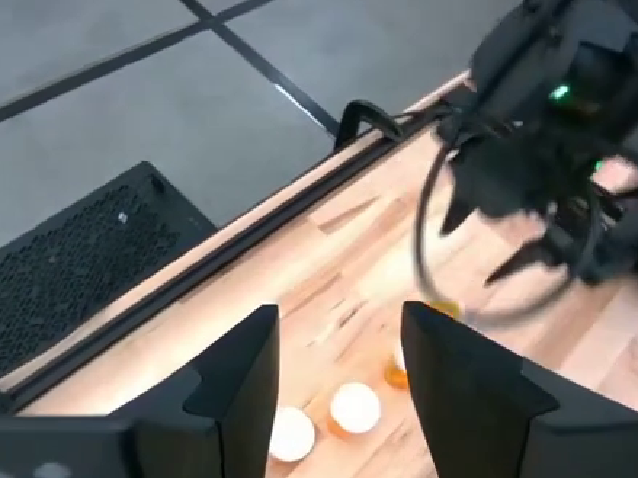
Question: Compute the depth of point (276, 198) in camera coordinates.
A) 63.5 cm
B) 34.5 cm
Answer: A

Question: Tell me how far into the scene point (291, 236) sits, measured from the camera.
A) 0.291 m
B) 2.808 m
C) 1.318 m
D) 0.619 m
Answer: D

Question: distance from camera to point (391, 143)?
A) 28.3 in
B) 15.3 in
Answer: A

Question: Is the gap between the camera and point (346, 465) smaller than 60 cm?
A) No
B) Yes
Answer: B

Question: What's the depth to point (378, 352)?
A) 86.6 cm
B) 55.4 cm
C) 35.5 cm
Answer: B

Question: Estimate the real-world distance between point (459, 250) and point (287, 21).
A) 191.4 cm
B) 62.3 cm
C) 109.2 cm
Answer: A

